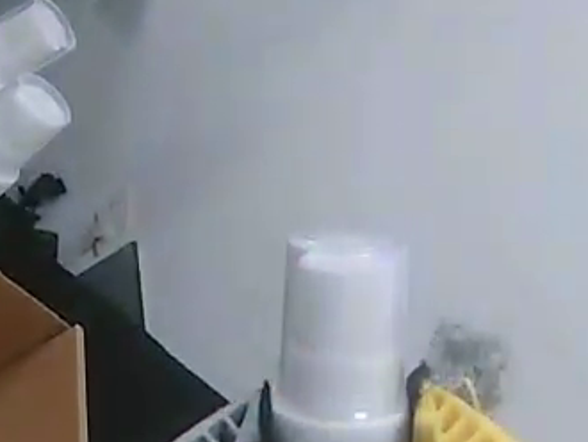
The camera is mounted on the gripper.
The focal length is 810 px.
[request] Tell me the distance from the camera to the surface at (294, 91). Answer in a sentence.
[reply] The surface at (294, 91) sits 122.4 centimeters from the camera.
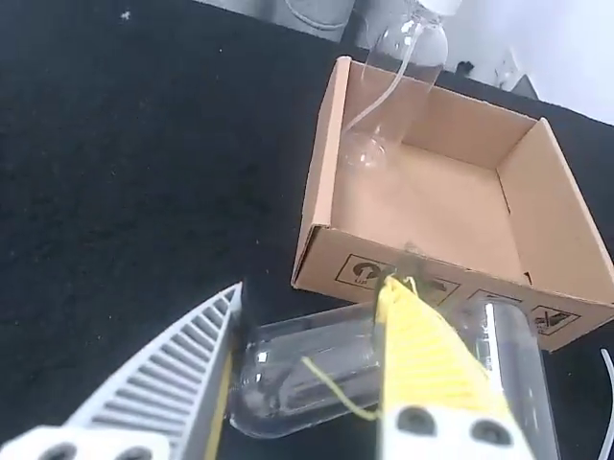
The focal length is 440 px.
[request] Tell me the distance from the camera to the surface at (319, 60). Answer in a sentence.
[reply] The surface at (319, 60) sits 38.7 centimeters from the camera.
